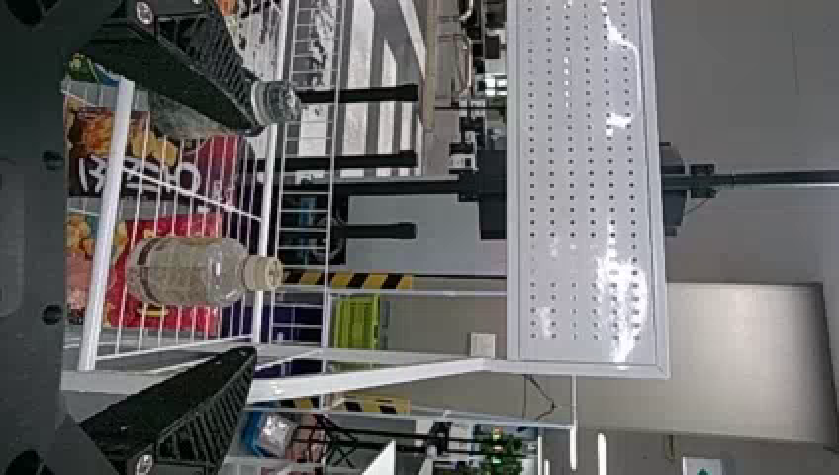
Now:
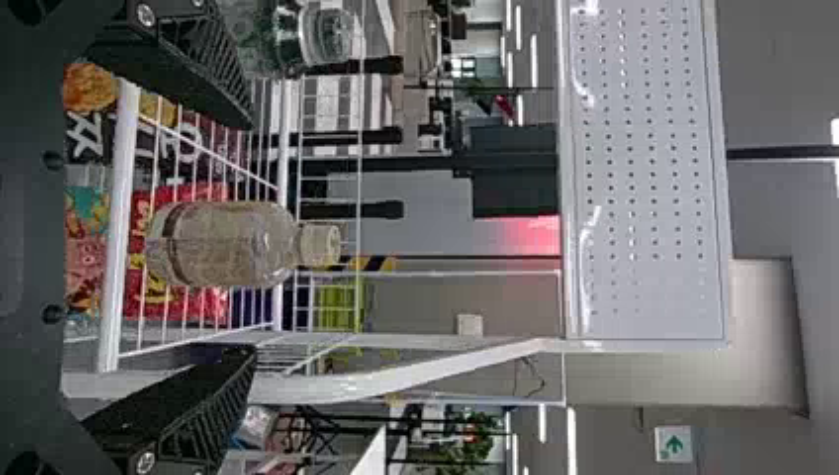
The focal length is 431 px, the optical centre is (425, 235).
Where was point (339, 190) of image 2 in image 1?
[358, 212]
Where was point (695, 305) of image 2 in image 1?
[629, 331]
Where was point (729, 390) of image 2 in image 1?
[754, 421]
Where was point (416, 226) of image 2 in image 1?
[430, 247]
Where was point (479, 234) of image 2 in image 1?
[490, 255]
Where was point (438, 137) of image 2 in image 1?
[469, 156]
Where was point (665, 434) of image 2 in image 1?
[694, 466]
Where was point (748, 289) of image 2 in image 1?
[776, 315]
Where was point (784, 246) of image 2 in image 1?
[810, 272]
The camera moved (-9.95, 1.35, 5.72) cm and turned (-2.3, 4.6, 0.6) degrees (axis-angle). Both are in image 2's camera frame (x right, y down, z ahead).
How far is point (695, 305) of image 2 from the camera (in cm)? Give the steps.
Match in image 1: (629, 331)
Lens distortion: small
Without the rotation = (629, 331) rotated by (2.3, -4.6, -0.6) degrees = (588, 308)
Shift in x = 588 - 695 = -107 px
Pixels from centre = 588 - 425 = 163 px
Depth = (focal length · move right - pixels from centre · move ahead) / shift = (431 · (-9.95) - 163 · 5.72) / (-107) = (-4288.45 - 932.36) / (-107) = -5220.81 / (-107) = 48.8 cm
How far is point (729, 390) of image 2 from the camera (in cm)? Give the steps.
Match in image 1: (754, 421)
Lens distortion: small
Without the rotation = (754, 421) rotated by (2.3, -4.6, -0.6) degrees = (699, 388)
Shift in x = 699 - 729 = -30 px
Pixels from centre = 699 - 425 = 274 px
Depth = (focal length · move right - pixels from centre · move ahead) / shift = (431 · (-9.95) - 274 · 5.72) / (-30) = (-4288.45 - 1567.28) / (-30) = -5855.73 / (-30) = 195.2 cm
